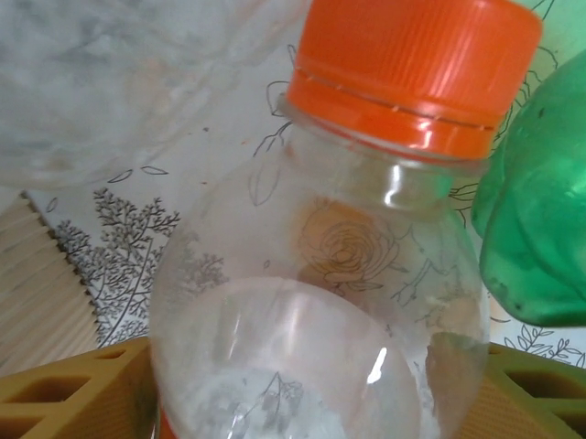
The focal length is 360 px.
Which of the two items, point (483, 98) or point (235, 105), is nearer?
point (483, 98)

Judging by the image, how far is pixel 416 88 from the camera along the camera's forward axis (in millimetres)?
62

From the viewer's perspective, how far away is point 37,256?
114 millimetres

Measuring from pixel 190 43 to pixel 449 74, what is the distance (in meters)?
0.059

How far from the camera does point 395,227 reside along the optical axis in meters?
0.075

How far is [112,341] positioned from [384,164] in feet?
0.419

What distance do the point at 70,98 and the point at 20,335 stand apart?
0.068 metres

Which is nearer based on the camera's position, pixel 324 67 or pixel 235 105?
pixel 324 67

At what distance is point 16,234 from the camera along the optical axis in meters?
0.110

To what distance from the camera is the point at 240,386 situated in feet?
0.212

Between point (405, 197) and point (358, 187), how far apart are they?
0.010 metres

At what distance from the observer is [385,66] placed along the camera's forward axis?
0.062 meters

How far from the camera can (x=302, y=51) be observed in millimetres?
71

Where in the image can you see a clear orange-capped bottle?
(320, 302)

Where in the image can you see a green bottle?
(539,210)

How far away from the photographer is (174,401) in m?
0.068

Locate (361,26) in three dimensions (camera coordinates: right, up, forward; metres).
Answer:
(0.013, 0.033, 0.062)

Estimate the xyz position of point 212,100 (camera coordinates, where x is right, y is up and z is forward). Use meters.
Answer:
(-0.019, 0.030, 0.091)
